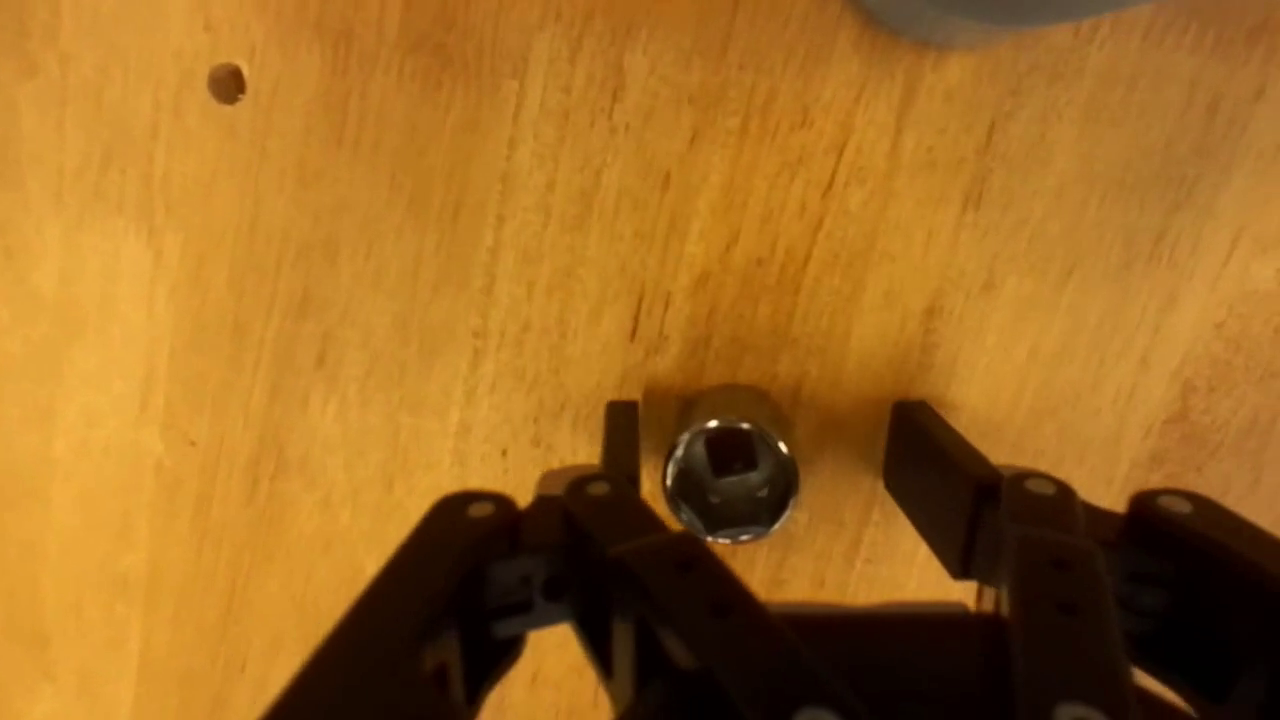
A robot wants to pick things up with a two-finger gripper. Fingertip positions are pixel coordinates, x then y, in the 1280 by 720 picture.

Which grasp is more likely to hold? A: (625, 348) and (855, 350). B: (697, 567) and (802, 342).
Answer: B

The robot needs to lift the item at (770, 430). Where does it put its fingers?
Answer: [[621, 443], [843, 463]]

